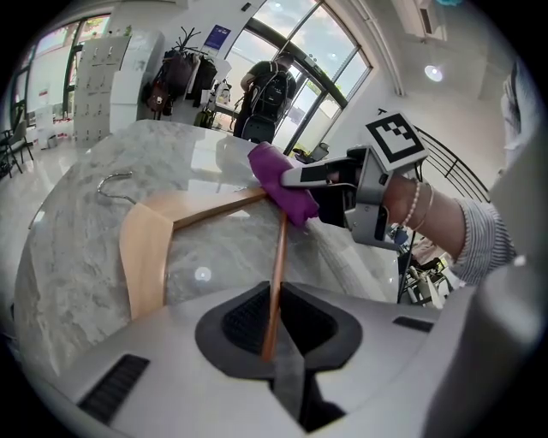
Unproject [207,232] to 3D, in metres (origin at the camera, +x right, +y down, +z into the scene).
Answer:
(-0.066, 0.014, 0.123)

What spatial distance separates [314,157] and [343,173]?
3778 millimetres

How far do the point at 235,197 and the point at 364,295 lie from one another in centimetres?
26.1

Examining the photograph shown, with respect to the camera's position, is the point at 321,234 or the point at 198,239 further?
the point at 321,234

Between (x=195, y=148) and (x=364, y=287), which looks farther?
(x=195, y=148)

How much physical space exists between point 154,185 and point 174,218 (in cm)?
6.7

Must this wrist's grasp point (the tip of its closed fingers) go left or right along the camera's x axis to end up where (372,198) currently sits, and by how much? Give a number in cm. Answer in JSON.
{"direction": "right", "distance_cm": 10.1}

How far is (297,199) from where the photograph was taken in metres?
0.20

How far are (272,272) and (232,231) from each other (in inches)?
2.45

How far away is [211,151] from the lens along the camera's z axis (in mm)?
252

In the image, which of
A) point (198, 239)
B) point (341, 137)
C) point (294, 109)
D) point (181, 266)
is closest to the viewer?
point (181, 266)

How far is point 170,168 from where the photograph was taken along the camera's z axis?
15.4 centimetres

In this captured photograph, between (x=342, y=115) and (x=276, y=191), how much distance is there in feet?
15.99

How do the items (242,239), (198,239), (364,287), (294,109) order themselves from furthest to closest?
1. (294,109)
2. (364,287)
3. (242,239)
4. (198,239)

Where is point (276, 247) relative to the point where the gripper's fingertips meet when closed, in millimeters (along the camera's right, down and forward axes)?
(-4, -18, 46)

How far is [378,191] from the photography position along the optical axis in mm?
114

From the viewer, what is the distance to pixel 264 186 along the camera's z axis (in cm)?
21.5

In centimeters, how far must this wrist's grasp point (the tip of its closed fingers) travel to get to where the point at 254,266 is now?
3.0

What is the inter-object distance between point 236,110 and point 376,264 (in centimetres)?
245.5

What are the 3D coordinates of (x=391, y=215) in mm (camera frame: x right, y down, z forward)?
(149, -4, 128)

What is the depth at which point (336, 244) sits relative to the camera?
23.7 centimetres

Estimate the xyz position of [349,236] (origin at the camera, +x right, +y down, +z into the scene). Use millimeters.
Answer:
(196, 46, 300)

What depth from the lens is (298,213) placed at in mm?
198

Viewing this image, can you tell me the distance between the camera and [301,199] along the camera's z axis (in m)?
0.20

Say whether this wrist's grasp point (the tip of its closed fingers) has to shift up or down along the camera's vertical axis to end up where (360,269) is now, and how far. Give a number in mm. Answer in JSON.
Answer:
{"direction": "down", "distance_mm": 49}

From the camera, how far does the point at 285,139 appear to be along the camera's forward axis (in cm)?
340.8

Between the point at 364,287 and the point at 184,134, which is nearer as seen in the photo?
the point at 364,287
